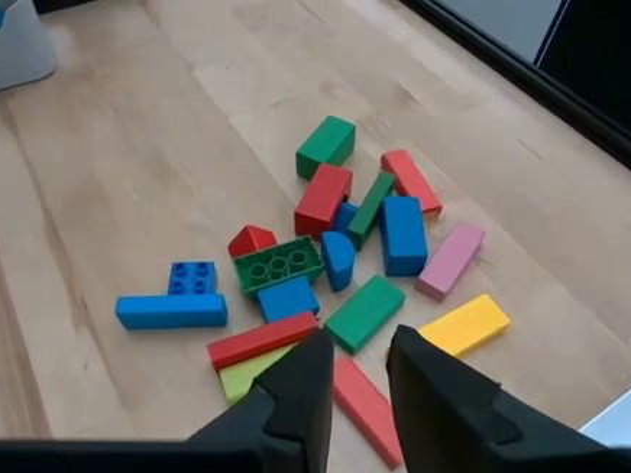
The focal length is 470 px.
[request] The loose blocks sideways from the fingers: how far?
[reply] 0.2 centimetres left
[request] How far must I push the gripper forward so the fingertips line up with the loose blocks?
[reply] 23.7 centimetres
